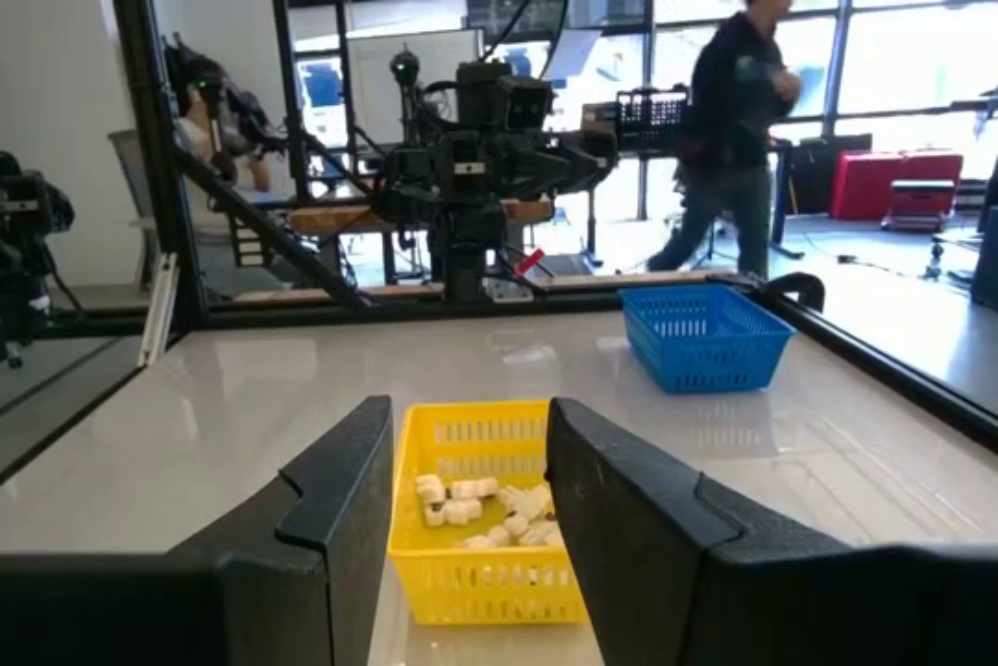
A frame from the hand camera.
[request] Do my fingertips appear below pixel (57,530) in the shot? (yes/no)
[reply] No
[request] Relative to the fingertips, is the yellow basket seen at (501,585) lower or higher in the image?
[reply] Lower
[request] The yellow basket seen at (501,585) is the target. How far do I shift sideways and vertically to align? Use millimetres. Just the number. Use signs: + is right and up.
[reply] (+27, -167)
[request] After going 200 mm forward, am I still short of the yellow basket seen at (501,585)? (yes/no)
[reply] No
